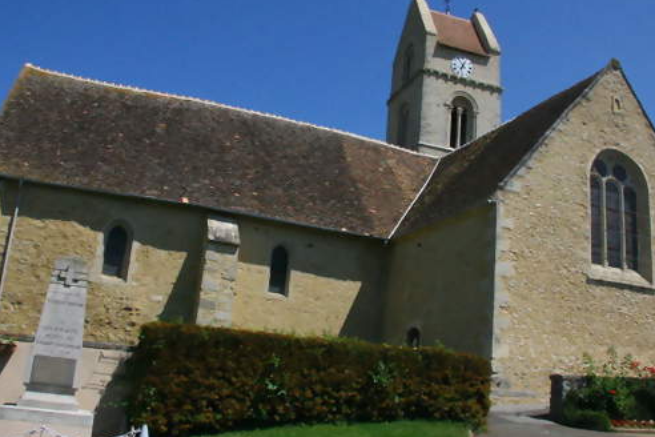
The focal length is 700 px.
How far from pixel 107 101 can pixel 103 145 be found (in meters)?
2.57

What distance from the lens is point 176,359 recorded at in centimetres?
1283

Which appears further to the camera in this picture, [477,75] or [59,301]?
[477,75]

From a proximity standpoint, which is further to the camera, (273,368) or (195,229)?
(195,229)

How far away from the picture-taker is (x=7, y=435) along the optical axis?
10.9m

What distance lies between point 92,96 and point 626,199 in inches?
648

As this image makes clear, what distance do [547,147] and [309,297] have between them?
25.6ft

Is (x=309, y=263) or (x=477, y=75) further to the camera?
(x=477, y=75)

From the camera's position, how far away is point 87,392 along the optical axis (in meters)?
13.0

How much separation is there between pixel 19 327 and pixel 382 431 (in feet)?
32.3

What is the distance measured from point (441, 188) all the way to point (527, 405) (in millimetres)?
7840

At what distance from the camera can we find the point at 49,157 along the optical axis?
751 inches

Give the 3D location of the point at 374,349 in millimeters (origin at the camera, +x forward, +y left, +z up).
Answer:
(13962, -935, -2593)

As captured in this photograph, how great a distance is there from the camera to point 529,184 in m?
18.1

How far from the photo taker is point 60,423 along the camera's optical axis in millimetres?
11185

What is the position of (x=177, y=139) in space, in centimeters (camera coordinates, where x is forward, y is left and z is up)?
(2189, 470, 249)

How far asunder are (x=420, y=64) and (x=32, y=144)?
20.2m

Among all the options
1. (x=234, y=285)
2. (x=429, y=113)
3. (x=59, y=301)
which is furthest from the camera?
(x=429, y=113)

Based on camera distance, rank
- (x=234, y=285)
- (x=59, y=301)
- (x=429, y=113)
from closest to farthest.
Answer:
(x=59, y=301), (x=234, y=285), (x=429, y=113)

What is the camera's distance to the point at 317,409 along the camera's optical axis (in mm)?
13267

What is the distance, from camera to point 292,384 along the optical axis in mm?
13234

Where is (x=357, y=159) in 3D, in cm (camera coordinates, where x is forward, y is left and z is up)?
(2476, -106, 210)

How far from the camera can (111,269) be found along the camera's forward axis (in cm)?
1877
